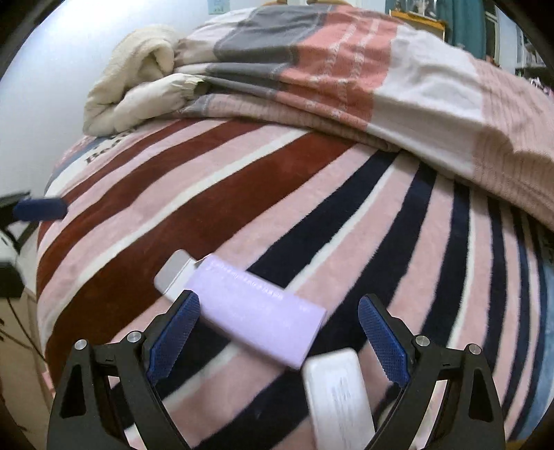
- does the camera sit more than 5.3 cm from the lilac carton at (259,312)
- yep
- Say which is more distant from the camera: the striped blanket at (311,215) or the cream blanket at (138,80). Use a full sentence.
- From the camera's viewpoint, the farther of the striped blanket at (311,215) and the cream blanket at (138,80) is the cream blanket.
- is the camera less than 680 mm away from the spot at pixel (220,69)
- yep
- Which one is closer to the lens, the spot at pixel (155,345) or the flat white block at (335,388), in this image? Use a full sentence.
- In the comparison between the spot at pixel (155,345) and the flat white block at (335,388), the closer to the camera is the spot at pixel (155,345).
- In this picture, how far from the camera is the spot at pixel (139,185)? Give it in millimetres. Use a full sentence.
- Relative to the camera, the spot at pixel (139,185) sits at a depth of 242 mm.
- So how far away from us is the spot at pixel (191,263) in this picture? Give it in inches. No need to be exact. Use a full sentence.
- The z-distance from the camera to the spot at pixel (191,263) is 6 in.
